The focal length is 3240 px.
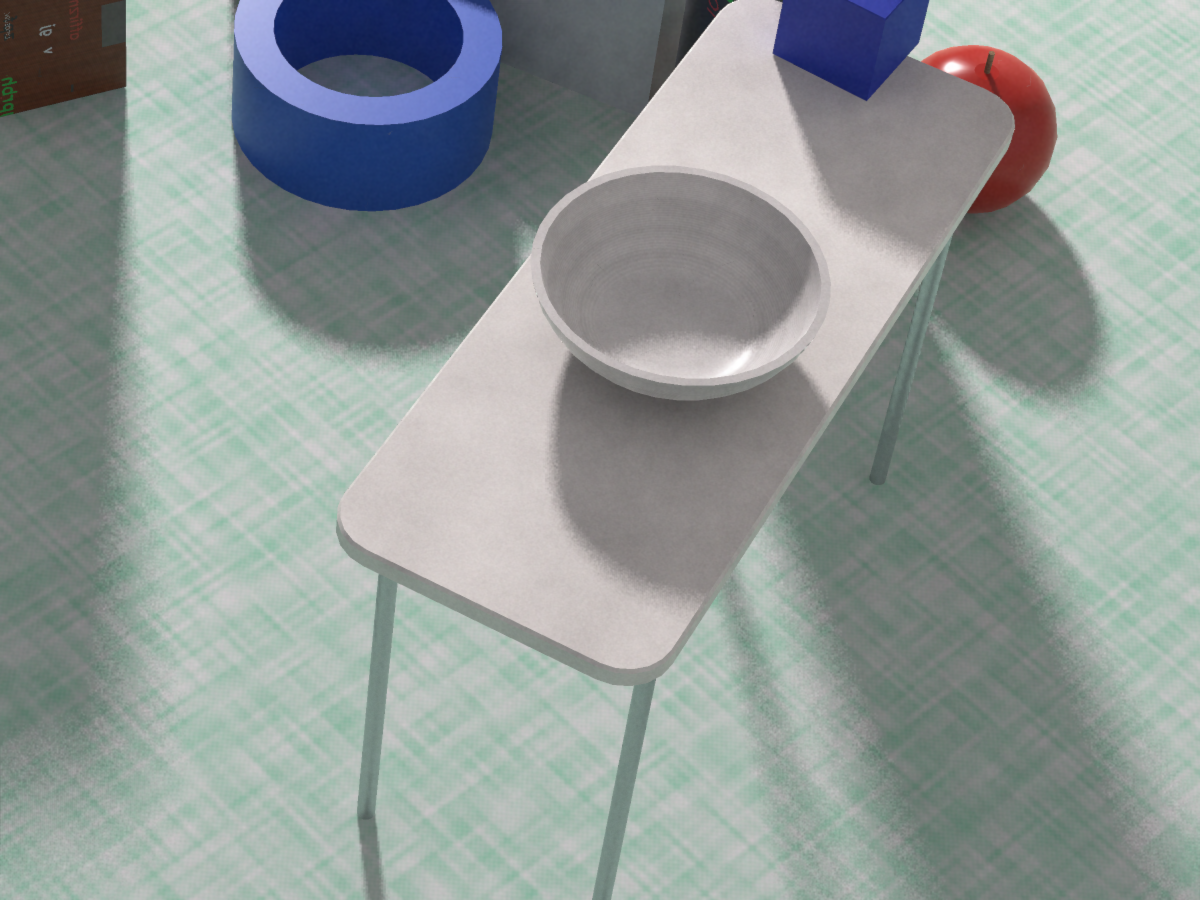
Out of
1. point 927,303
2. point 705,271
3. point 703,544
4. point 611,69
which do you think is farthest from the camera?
point 611,69

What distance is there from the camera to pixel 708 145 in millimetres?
1085

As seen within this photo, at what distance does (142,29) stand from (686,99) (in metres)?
0.340

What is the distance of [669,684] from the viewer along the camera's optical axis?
1.160 meters

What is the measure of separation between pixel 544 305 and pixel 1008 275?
0.371 metres

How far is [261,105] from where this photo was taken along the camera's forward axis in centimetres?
127.7

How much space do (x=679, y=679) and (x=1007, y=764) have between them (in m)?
0.121

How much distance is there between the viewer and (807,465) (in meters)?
1.235

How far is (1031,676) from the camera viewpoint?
118.0 cm

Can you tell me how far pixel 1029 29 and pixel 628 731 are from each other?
523mm

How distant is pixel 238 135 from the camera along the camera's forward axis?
1311 mm

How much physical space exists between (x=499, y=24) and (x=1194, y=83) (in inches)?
12.31

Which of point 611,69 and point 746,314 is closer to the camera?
point 746,314

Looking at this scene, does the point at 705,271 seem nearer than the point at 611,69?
Yes

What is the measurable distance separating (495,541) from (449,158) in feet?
1.180

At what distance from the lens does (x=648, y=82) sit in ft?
4.375

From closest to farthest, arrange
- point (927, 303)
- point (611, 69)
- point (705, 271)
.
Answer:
point (705, 271)
point (927, 303)
point (611, 69)

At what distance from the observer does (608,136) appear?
1.340 metres

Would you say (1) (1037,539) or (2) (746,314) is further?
(1) (1037,539)

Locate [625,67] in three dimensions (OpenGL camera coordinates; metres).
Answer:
(0.010, 0.157, -1.333)

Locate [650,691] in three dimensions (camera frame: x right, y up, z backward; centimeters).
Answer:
(1.5, -7.3, -98.4)

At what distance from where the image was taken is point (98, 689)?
113.2 cm

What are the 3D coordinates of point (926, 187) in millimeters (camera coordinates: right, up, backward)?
(109, 88, -1083)
